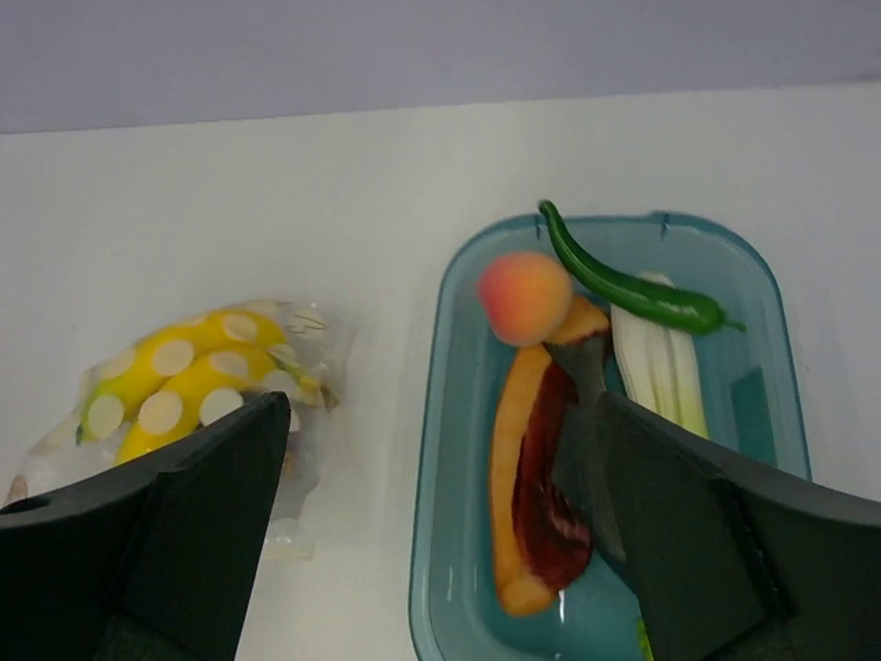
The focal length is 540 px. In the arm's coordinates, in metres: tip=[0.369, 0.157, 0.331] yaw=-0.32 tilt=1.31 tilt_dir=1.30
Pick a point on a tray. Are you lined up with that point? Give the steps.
Tray: pixel (761, 411)
Where the gripper would land, going straight down: (508, 521)
Gap right in the picture: about 0.182 m
Gap up in the picture: about 0.065 m
Picture right, in the arm's axes = (cos(yaw), sin(yaw)) = (cos(-0.32), sin(-0.32)) = (0.949, -0.315)
Picture up, in the arm's axes = (-sin(yaw), cos(yaw)) = (0.315, 0.949)
Move = gap right * picture right + gap up * picture up = 0.182 * (0.949, -0.315) + 0.065 * (0.315, 0.949) = (0.193, 0.004) m
Goal = tip + move = (0.369, 0.157) + (0.193, 0.004) = (0.562, 0.161) m
Distance to move = sqrt(0.193^2 + 0.004^2) = 0.193 m
Lined up (within 0.02 m)? 0.193 >= 0.02, so no
